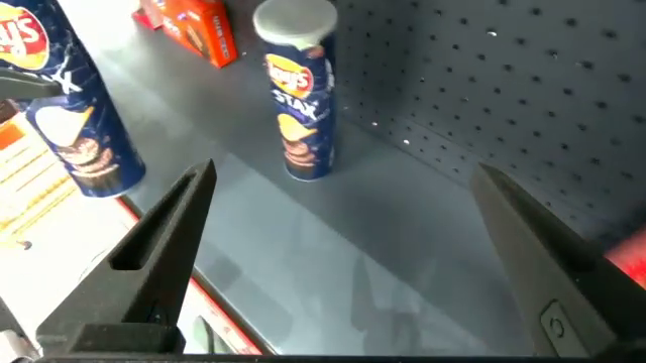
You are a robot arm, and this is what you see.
depth from camera for the can at <298, 91>
[inches]
Answer: ~12.2 inches
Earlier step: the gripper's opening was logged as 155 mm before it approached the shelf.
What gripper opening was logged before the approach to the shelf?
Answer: 155 mm
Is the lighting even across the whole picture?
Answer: No, the lower left is very bright and washed out while the shelf is darker.
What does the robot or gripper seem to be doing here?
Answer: It seems to be handling or stocking snack products on a store-style shelf.
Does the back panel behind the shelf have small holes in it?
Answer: Yes, it does.
